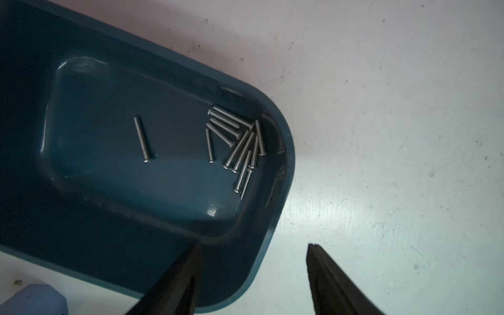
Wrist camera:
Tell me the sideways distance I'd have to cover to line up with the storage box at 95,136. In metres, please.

0.160 m to the left

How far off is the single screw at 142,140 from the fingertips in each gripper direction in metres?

0.110 m to the left, 0.020 m up and 0.103 m forward

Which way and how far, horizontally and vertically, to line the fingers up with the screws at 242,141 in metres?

0.009 m to the left and 0.020 m up

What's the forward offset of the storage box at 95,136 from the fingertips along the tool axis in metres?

0.106 m

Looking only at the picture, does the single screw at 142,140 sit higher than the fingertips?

yes

